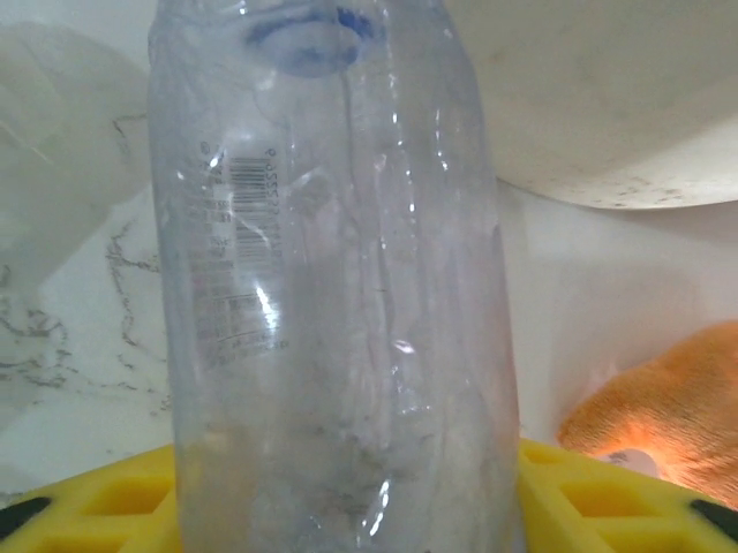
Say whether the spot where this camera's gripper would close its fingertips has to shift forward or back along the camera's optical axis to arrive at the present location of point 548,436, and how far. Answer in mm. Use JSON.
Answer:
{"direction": "forward", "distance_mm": 28}

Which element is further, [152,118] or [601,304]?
[601,304]

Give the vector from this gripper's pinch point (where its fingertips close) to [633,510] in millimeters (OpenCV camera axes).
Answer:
(38, -2, -28)

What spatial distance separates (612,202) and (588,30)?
0.07 meters

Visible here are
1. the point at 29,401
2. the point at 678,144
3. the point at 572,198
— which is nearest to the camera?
the point at 678,144

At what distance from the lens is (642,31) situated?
56 millimetres

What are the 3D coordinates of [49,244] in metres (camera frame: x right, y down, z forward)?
(-0.071, -0.008, 0.100)

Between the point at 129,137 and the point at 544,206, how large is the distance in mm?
107

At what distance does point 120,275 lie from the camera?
0.10 meters

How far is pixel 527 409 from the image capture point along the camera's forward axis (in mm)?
120

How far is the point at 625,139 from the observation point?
79 millimetres

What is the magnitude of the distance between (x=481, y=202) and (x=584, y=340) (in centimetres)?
4.9

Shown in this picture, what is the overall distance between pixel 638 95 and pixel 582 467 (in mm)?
59

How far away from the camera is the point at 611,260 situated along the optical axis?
0.419ft

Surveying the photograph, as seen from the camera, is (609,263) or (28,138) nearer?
(28,138)

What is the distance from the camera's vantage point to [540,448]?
8.4 cm

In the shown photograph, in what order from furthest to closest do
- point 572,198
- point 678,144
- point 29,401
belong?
point 572,198 → point 29,401 → point 678,144

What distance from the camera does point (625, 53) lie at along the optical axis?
2.37 inches

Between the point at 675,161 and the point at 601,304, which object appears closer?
the point at 675,161

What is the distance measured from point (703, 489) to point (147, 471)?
12.1 cm

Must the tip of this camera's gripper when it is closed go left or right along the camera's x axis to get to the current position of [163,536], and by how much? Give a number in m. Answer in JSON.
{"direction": "left", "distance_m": 0.026}

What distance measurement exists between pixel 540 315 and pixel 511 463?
0.06 meters

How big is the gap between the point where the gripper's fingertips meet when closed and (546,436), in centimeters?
5.5

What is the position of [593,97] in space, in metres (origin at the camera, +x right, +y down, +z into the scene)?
(0.036, -0.029, 0.072)

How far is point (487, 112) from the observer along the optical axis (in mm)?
93

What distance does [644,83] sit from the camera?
63 mm

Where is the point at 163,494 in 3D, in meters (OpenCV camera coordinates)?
(-0.032, 0.034, 0.071)
